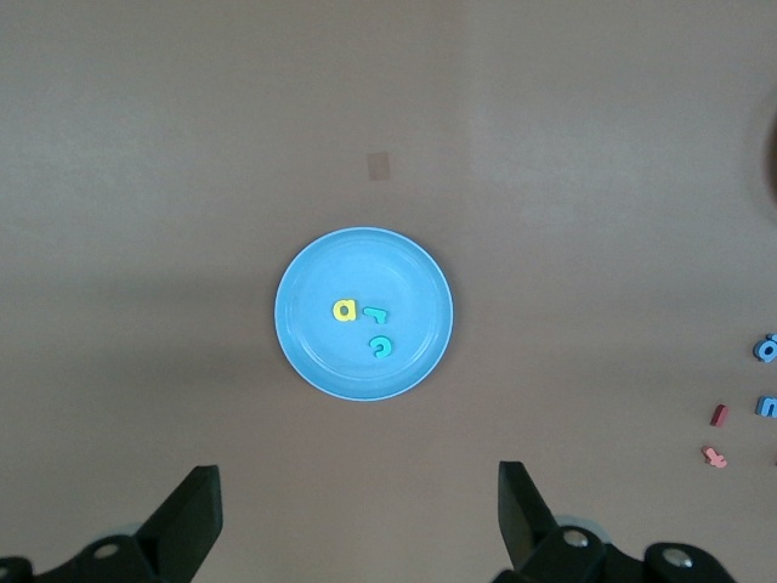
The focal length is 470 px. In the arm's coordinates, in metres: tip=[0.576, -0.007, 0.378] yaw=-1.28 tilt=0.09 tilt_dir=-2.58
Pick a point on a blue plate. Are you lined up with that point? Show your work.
Blue plate: at (362, 303)
Spot straight below the gripper: (375, 293)
Error right in the image ≈ -0.015 m
Error up in the image ≈ -0.010 m
Image right, in the arm's axes = (cos(yaw), sin(yaw)) = (cos(-1.28), sin(-1.28)) = (0.287, -0.958)
Image up, in the arm's axes = (-sin(yaw), cos(yaw)) = (0.958, 0.287)
Move = error right × image right + error up × image up = -0.015 × (0.287, -0.958) + (-0.010) × (0.958, 0.287) = (-0.014, 0.011) m
New position = tip + move = (0.576, -0.007) + (-0.014, 0.011) = (0.562, 0.004) m
Length of the move = √((-0.014)² + 0.011²) = 0.018 m
Lined up (within 0.02 m)? 0.018 < 0.02, so yes
